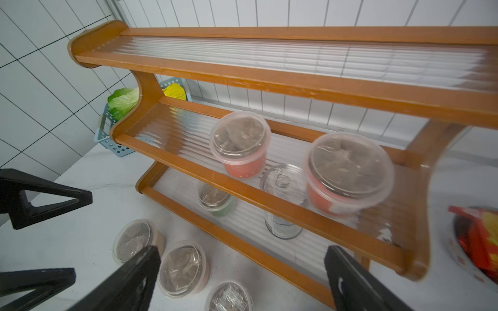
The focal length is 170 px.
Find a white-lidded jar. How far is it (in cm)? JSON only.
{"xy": [241, 133], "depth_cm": 22.4}
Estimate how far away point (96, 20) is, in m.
0.58
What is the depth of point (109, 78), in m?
0.65
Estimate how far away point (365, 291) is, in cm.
6.9
